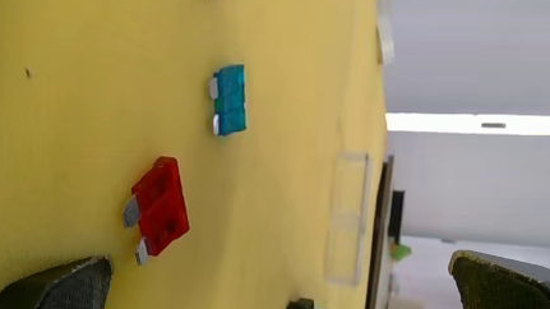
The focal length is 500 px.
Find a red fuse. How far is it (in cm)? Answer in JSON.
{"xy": [157, 207], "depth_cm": 10.6}
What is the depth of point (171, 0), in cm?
11.1
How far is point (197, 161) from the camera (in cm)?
13.0
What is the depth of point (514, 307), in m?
0.075
